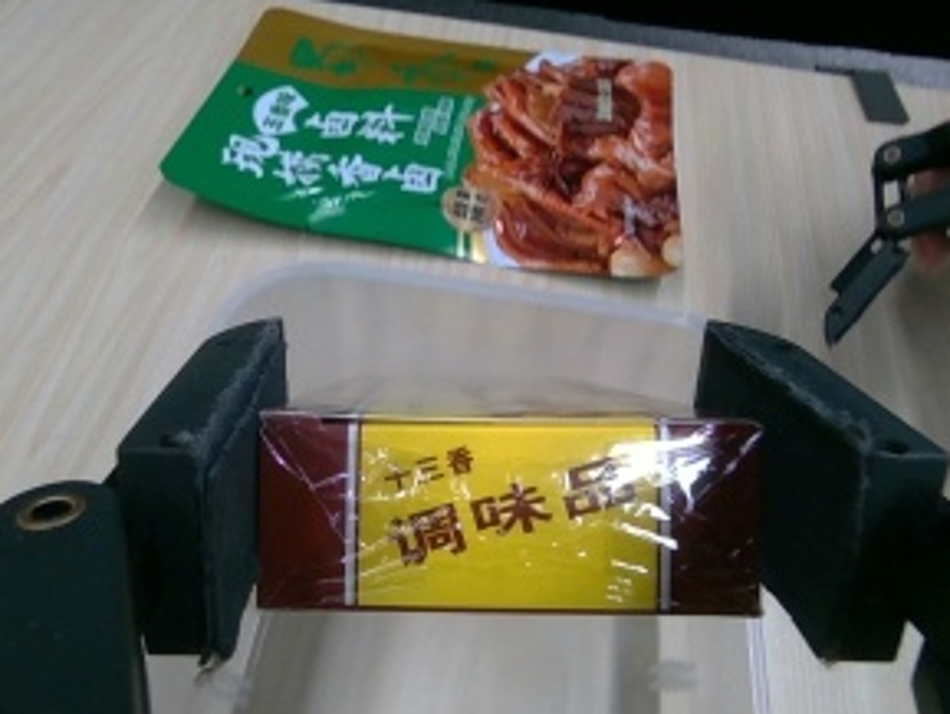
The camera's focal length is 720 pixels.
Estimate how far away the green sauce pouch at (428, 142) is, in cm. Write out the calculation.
True span ≈ 22.8 cm
Edge pixels: (199, 111), (675, 176)
Apparent span = sqrt((675 - 199)^2 + (176 - 111)^2) = 480 px
Depth = focal length * true span / apparent span = 720 * 22.8 / 480 = 34.2 cm
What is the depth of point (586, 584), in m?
0.080
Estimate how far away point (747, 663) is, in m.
0.219
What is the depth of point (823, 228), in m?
0.331
